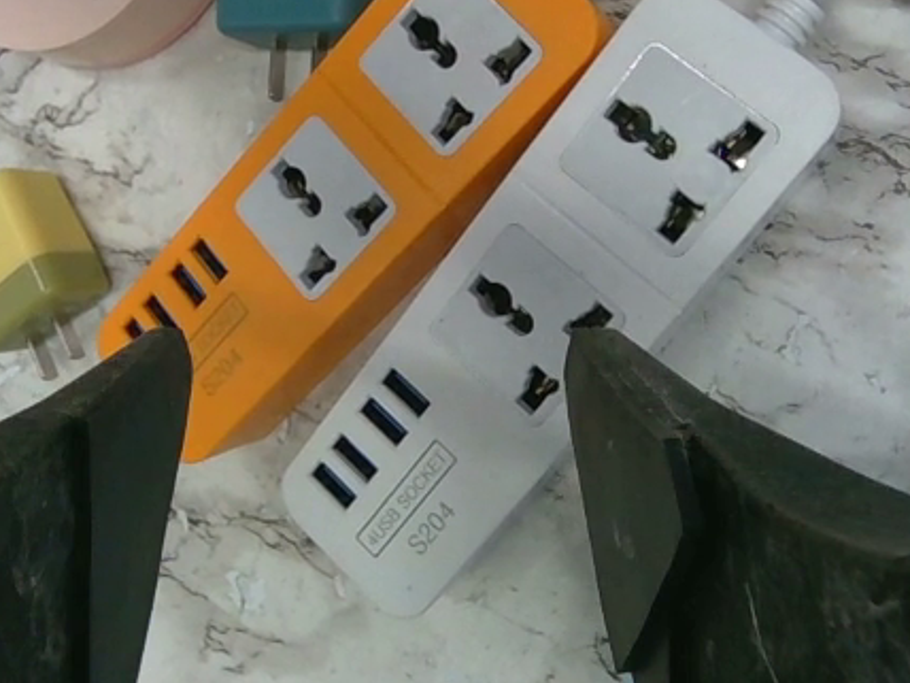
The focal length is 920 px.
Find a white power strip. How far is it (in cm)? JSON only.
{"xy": [687, 132], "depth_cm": 19.2}
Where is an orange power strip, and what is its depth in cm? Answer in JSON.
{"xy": [356, 190], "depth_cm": 22.2}
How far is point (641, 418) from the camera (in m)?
0.105
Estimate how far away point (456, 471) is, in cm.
21.4
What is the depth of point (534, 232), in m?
0.206
